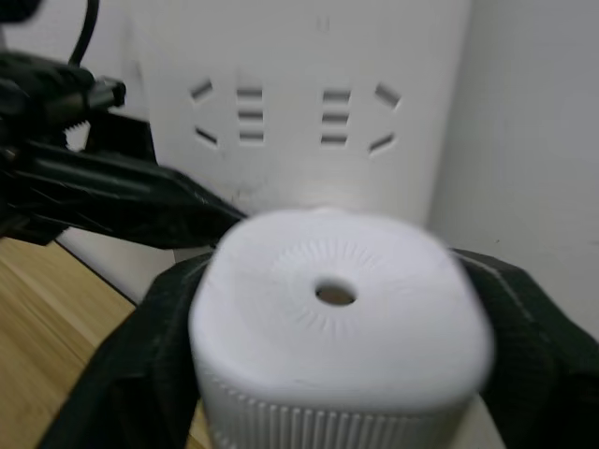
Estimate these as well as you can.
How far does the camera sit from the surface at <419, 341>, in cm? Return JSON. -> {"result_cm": 6}
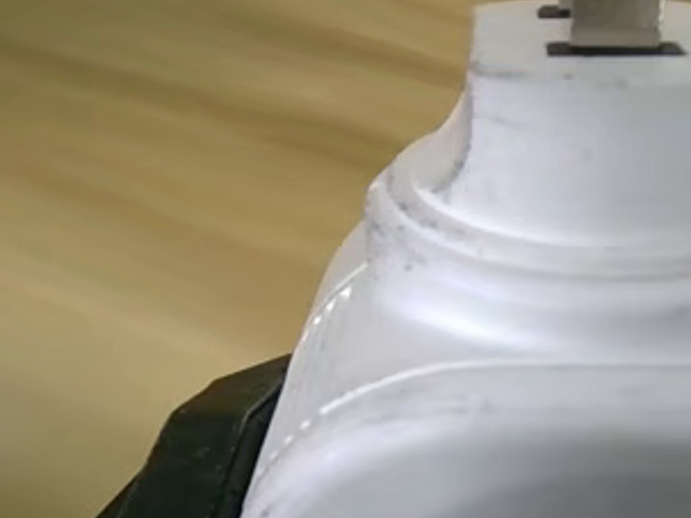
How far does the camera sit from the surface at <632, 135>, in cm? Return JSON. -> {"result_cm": 6}
